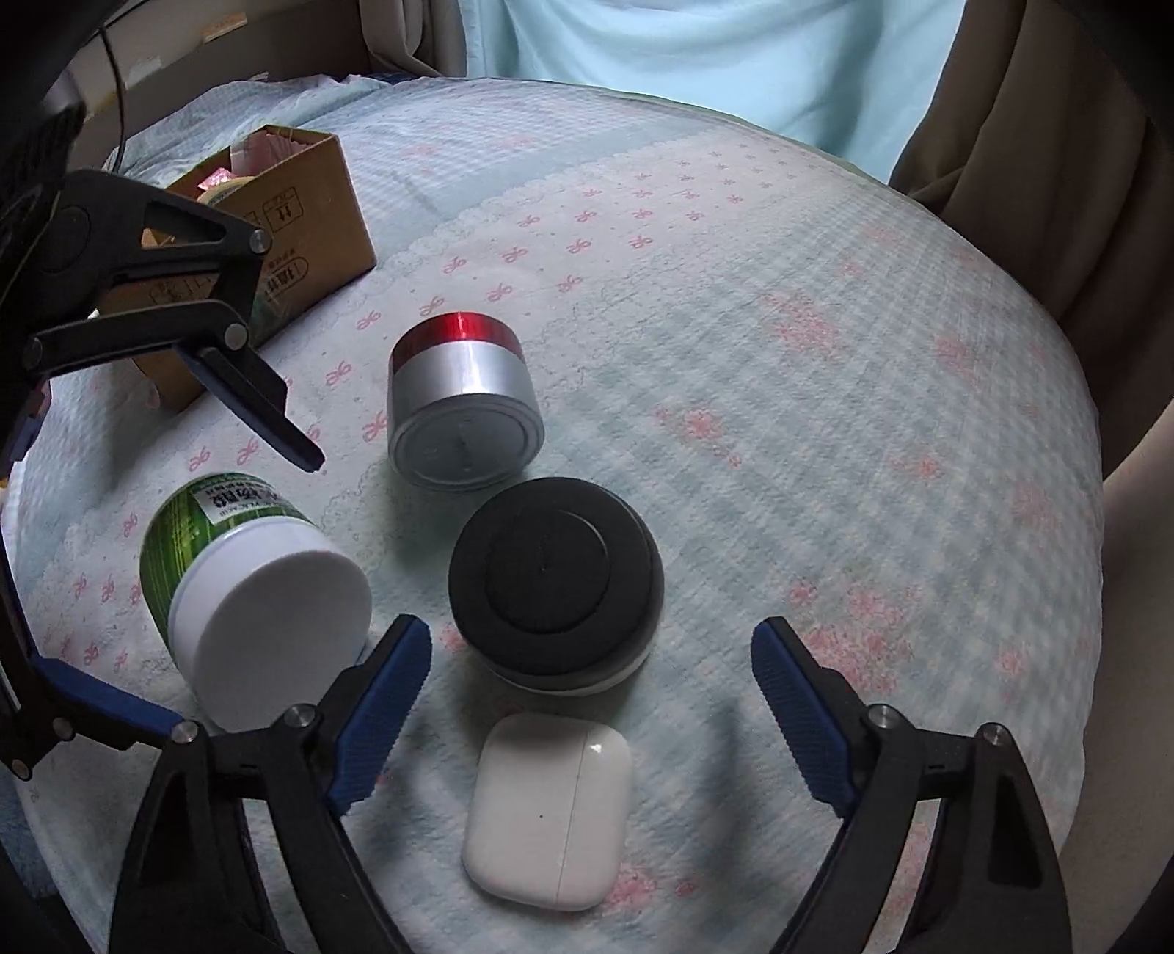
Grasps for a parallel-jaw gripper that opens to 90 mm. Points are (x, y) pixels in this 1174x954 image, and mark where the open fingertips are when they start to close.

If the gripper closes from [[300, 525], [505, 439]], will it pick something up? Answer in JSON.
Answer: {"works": false, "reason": "finger_hits_object"}

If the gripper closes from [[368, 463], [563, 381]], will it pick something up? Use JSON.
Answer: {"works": true}

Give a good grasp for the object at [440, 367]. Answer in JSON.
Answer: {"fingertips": [[376, 440], [564, 390]]}

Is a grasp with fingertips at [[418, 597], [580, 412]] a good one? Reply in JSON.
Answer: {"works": false, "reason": "slips"}

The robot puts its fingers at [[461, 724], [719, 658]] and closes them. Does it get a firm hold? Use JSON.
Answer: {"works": false, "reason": "slips"}

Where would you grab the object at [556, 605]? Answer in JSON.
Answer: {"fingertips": [[440, 641], [681, 567]]}

